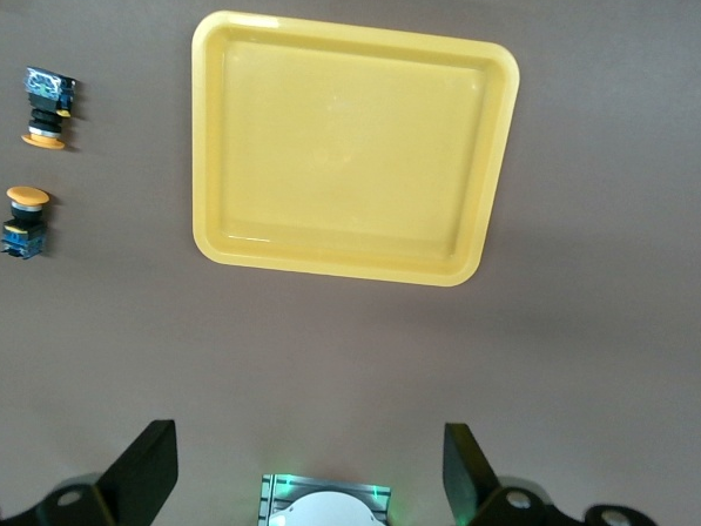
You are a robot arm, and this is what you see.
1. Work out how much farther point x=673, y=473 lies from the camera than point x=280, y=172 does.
The extra depth of point x=673, y=473 over point x=280, y=172 is 6 inches.
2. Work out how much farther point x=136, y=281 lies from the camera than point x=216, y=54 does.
The extra depth of point x=136, y=281 over point x=216, y=54 is 4 inches.
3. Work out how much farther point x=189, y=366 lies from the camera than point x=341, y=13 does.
The extra depth of point x=189, y=366 over point x=341, y=13 is 6 inches.
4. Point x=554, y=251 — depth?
The range from the camera to point x=554, y=251 is 22 inches.
